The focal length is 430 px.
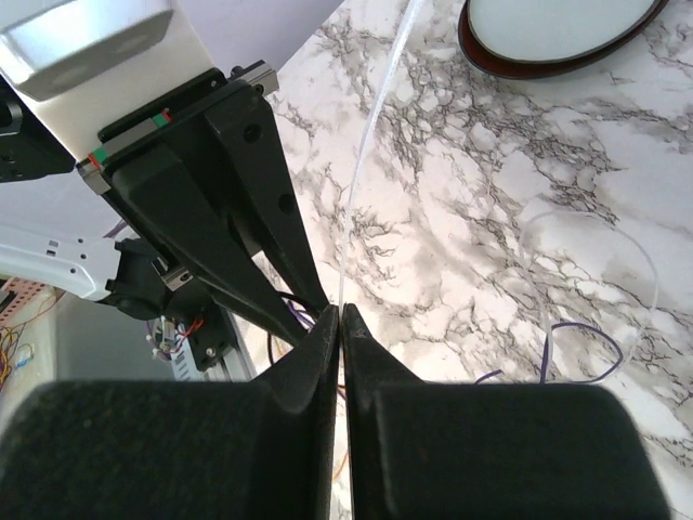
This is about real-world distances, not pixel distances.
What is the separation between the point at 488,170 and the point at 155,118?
1.184ft

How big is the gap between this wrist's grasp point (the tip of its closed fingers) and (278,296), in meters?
0.040

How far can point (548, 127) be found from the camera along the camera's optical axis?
0.417 m

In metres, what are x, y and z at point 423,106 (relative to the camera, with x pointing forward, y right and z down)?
(0.510, 0.090, -0.187)

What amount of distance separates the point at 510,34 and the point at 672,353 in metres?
0.347

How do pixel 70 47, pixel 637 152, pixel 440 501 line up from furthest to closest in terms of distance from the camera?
pixel 637 152 > pixel 70 47 > pixel 440 501

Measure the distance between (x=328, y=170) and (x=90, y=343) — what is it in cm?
53.5

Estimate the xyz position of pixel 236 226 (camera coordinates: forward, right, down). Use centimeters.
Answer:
(19.0, -5.0, -1.6)

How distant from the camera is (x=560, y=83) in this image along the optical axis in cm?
42.5

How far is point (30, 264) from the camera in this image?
0.419 metres

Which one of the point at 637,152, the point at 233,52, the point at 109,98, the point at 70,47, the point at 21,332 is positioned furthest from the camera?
the point at 21,332

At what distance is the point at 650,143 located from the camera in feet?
1.191

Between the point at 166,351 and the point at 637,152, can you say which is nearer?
the point at 637,152

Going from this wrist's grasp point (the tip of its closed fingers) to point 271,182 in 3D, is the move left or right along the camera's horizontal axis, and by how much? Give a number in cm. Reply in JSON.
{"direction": "left", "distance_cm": 2.5}

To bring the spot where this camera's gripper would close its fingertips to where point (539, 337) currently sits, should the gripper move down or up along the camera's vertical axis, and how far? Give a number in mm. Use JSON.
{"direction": "down", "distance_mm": 46}

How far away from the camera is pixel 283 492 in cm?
4.4

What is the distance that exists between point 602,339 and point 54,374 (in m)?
0.847

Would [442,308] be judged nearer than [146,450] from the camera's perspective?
No

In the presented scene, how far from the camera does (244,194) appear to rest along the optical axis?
0.557 feet

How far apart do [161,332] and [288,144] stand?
32.6 centimetres

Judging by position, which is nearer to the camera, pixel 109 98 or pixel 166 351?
pixel 109 98

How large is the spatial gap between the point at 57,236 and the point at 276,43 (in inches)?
18.46

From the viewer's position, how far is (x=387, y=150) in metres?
0.518

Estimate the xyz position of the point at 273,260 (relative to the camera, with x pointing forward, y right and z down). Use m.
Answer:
(0.191, -0.034, -0.001)

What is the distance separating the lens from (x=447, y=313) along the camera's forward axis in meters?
0.410

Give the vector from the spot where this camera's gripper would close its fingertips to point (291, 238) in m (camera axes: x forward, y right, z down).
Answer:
(0.030, -0.018, -0.028)

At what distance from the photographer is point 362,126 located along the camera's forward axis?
555 millimetres
